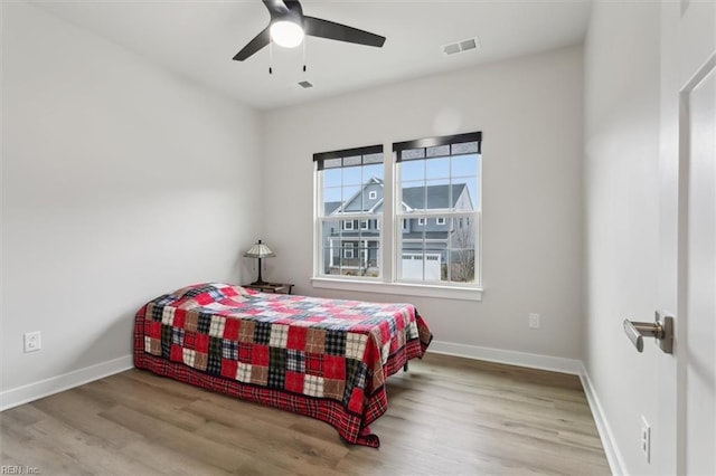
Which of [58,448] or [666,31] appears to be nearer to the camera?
[666,31]

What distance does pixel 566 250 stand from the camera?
296 centimetres

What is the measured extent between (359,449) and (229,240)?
9.40 ft

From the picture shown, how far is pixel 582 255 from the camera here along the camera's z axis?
288cm

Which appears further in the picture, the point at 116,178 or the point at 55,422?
the point at 116,178

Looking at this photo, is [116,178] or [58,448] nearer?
[58,448]

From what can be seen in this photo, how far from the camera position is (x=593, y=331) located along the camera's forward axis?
238 centimetres

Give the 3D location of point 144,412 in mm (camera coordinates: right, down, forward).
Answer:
(-1402, 1152, 2277)

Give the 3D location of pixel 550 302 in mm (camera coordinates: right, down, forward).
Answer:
(1683, 561, 3020)

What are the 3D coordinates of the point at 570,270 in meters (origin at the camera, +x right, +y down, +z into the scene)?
(1.81, 0.28, 2.95)

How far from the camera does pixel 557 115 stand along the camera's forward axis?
9.74 feet

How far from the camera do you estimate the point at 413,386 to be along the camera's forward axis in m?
2.69

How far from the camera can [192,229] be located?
3619 mm

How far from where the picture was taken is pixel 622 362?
1624mm

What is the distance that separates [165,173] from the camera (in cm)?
334

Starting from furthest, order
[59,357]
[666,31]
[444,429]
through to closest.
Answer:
1. [59,357]
2. [444,429]
3. [666,31]

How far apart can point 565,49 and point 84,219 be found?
4.20 metres

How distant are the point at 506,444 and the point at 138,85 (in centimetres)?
396

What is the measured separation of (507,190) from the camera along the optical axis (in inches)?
125

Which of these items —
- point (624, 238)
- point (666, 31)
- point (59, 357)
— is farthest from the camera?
point (59, 357)

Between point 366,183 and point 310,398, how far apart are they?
2.40m

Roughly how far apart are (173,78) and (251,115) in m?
1.03

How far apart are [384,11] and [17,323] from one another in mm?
3380
